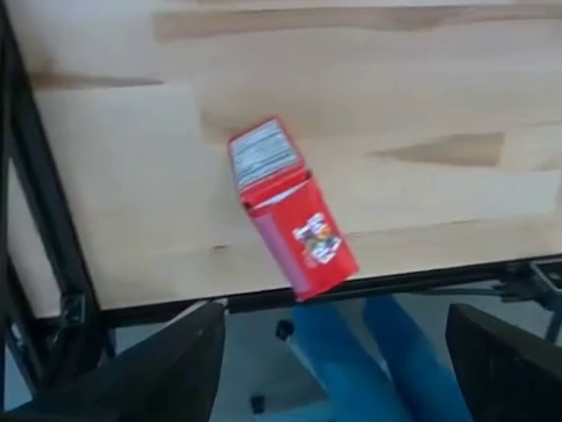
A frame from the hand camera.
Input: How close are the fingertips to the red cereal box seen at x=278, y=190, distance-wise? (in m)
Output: approximately 0.128 m
